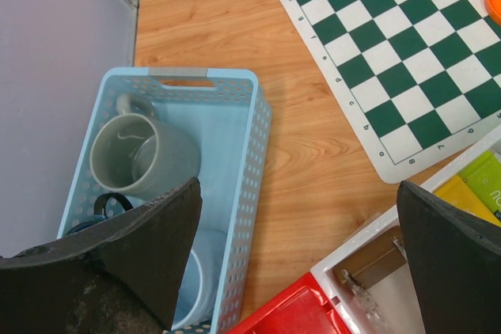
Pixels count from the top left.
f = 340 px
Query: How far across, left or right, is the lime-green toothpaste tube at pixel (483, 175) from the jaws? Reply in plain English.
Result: Probably 189 mm right.
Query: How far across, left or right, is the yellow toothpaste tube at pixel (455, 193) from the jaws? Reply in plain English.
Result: Probably 165 mm right.
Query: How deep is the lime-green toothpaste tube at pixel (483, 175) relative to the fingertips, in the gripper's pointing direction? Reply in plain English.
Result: Roughly 119 mm.
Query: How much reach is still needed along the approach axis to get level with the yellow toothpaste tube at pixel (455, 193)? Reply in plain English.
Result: Approximately 110 mm.
